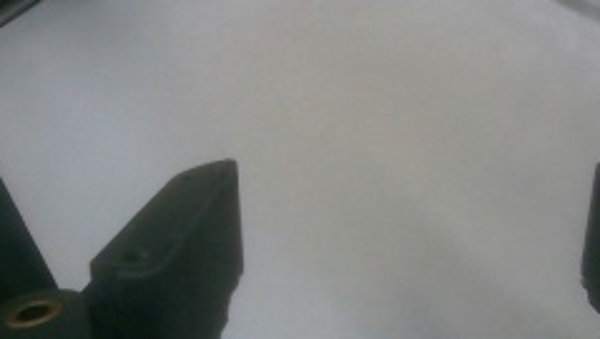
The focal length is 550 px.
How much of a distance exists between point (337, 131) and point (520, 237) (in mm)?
80

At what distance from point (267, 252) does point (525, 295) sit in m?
0.087

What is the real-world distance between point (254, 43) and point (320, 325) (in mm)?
135

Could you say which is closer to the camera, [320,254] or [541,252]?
[541,252]

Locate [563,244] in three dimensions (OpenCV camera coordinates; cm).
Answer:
(8.4, 2.4, 16.6)

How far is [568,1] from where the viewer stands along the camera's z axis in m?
0.219

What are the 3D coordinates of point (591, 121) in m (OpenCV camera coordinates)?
(0.105, -0.017, 0.186)

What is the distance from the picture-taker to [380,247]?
18.3cm

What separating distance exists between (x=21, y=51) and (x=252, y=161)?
0.155 meters

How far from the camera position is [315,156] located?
0.687 ft

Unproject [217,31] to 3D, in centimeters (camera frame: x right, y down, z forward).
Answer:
(-3.9, -6.6, 26.4)

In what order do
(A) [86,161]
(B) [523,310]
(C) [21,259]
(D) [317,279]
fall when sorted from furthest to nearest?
(C) [21,259]
(A) [86,161]
(D) [317,279]
(B) [523,310]

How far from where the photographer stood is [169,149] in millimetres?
230

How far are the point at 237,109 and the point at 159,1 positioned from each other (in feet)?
0.307

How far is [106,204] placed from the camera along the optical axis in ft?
0.733

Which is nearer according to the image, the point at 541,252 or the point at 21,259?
the point at 541,252

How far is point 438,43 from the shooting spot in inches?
8.83

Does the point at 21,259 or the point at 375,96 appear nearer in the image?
the point at 375,96

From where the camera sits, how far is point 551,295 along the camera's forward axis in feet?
0.522

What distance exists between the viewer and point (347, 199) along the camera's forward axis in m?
0.196

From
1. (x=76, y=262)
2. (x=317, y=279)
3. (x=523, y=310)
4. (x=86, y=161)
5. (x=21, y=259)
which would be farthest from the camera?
(x=21, y=259)

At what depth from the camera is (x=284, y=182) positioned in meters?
0.207

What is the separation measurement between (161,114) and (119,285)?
183 millimetres
